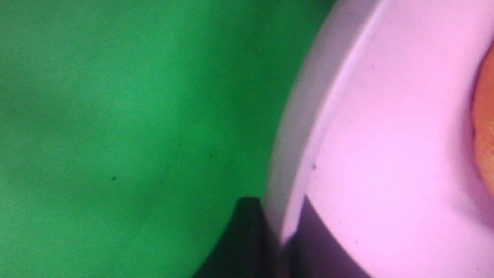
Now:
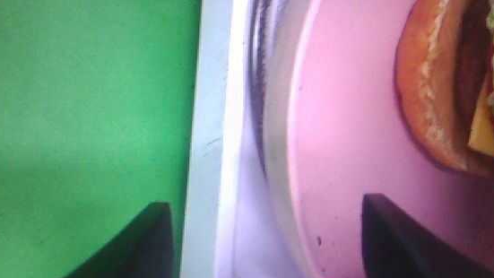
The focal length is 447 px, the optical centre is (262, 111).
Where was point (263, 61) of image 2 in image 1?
hidden
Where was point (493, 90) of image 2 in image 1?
out of view
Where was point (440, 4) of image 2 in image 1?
out of view
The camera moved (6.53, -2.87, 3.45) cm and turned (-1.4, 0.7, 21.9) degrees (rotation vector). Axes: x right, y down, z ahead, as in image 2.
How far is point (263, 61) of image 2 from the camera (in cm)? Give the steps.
In image 1: hidden, so can't triangulate
Depth ≈ 17.4 cm
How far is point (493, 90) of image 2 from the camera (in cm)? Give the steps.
In image 1: out of view, so can't triangulate
Depth ≈ 17.8 cm
